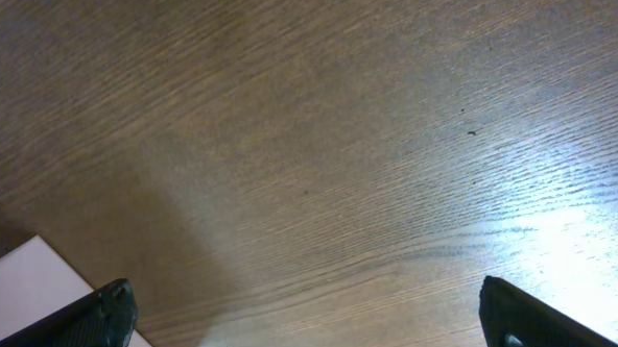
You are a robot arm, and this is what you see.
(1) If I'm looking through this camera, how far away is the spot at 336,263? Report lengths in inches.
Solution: Estimated at 9.9 in.
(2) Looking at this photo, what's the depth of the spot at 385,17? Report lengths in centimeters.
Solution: The spot at 385,17 sits about 18.4 cm away.
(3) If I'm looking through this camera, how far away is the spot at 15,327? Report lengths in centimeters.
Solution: Looks like 21.9 cm.
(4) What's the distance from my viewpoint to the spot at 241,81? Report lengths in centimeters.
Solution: The camera is 20.3 cm from the spot at 241,81.
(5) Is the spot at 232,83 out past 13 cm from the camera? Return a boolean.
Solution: True
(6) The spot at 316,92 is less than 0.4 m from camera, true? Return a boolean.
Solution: True
